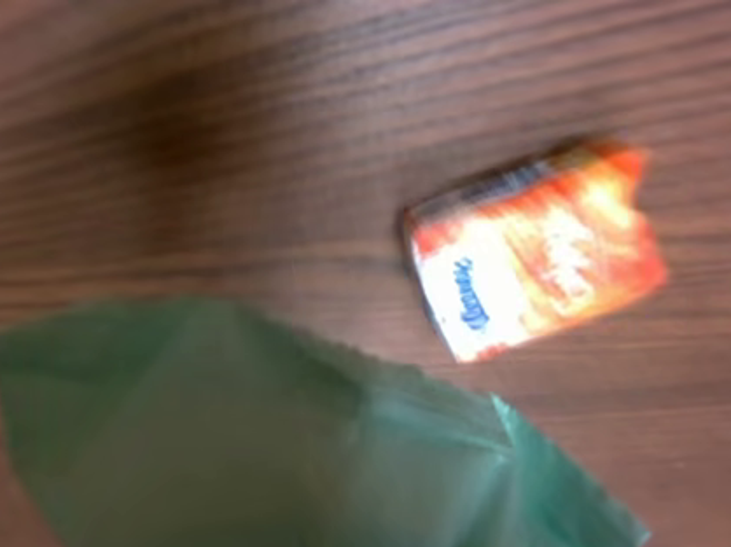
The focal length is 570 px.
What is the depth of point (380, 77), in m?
0.183
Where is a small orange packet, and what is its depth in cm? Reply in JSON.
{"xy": [534, 254], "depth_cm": 17.9}
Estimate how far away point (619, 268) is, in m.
0.182
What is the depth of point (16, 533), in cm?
26.9
